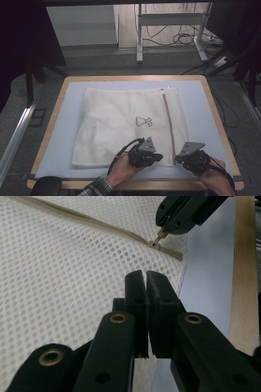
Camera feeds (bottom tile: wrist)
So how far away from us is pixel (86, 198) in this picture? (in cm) Around 17.1 centimetres.
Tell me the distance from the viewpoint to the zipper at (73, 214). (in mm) Roughly 154 millimetres from the viewpoint.
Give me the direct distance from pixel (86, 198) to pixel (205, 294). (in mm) 126 millimetres
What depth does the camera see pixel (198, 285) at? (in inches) 5.9 inches.
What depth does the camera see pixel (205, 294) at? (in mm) Roughly 148 millimetres from the viewpoint.
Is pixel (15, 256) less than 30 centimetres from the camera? Yep
